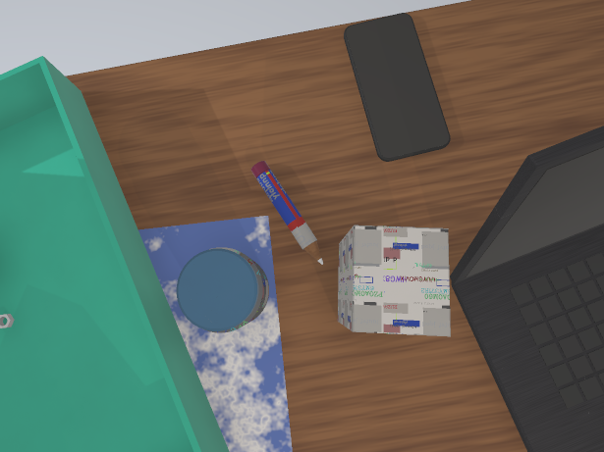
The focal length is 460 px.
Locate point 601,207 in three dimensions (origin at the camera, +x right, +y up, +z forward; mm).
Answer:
(237, 15, 380)

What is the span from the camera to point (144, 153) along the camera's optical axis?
46.9cm

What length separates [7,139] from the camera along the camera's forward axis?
0.465 m

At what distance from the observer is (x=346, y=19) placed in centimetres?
145.7

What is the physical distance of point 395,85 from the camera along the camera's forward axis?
47.2cm

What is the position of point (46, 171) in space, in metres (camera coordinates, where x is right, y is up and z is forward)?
(-0.265, 0.057, 0.460)

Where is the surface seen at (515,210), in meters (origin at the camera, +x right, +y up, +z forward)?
(0.134, 0.010, 0.299)

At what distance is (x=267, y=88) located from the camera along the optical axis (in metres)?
0.480

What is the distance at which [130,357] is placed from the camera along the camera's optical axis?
0.434 meters

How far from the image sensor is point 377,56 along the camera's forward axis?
477 mm

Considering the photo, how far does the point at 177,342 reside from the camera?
0.417 metres

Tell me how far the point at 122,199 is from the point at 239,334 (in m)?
0.177

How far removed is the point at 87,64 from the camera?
56.30 inches

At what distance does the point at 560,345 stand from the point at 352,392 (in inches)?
7.53
